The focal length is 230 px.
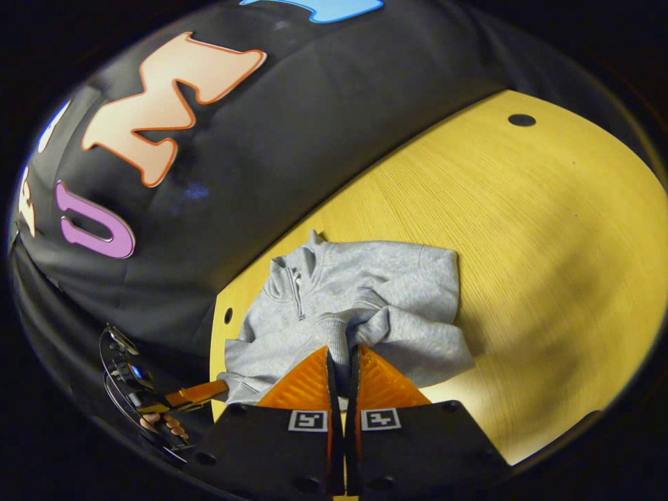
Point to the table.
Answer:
[559, 244]

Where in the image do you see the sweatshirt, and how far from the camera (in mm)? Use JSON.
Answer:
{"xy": [377, 285], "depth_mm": 258}

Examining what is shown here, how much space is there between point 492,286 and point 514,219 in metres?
0.096

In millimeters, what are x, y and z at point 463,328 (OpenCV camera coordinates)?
(130, 90, 186)

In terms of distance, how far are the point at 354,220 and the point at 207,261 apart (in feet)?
1.357

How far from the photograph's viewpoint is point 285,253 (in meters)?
0.489

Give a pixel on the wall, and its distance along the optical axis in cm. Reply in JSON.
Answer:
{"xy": [314, 104], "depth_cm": 31.5}

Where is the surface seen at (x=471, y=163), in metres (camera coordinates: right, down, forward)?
(0.208, -0.154, 0.269)

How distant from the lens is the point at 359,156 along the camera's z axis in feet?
1.340

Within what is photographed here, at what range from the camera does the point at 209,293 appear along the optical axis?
2.045 feet

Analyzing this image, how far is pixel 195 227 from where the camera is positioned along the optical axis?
45.5cm

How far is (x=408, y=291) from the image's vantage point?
0.225 meters

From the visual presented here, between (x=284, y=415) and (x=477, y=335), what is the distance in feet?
0.648

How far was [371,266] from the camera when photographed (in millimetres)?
286

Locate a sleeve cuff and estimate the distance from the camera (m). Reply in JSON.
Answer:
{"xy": [334, 330], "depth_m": 0.135}

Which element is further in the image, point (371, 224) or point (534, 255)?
point (371, 224)

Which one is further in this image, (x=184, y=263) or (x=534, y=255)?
(x=184, y=263)

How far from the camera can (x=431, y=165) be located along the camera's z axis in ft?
1.066

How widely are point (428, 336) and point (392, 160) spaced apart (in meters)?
0.382

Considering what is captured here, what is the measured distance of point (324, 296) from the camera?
31.7cm

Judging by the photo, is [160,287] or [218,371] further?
[160,287]
